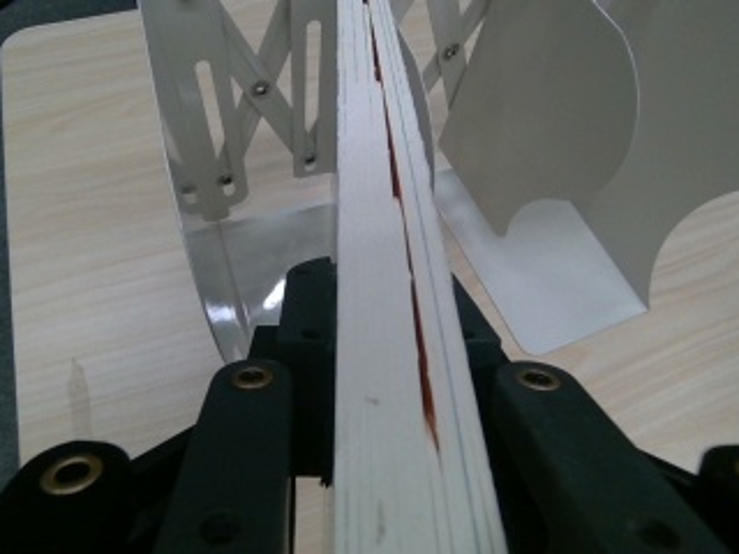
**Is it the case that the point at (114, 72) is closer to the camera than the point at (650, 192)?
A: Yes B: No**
B: No

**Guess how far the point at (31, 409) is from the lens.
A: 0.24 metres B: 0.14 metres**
A: 0.24 metres

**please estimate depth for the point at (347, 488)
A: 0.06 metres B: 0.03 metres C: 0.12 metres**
A: 0.06 metres

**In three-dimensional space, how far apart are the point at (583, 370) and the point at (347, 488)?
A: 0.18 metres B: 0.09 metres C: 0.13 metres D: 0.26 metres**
D: 0.26 metres

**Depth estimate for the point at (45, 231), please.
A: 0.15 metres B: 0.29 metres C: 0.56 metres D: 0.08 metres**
B: 0.29 metres

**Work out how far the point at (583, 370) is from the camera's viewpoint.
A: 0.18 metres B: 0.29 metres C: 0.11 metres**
B: 0.29 metres

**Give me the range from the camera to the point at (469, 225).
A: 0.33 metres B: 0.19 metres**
A: 0.33 metres

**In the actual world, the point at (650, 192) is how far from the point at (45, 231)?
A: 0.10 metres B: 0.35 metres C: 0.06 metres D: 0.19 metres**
B: 0.35 metres

